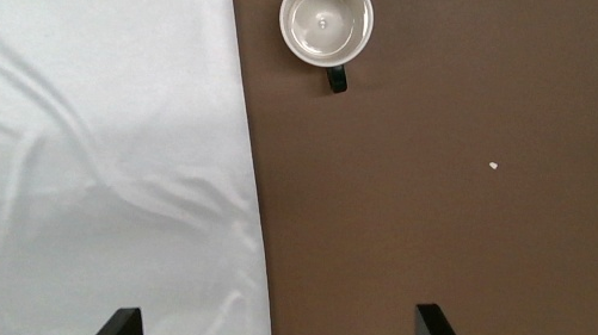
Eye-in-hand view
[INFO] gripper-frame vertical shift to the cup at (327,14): Up: 6.6in.
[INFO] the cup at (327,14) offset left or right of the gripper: Right: 1.4in.
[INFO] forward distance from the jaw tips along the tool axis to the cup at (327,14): 15.9in.
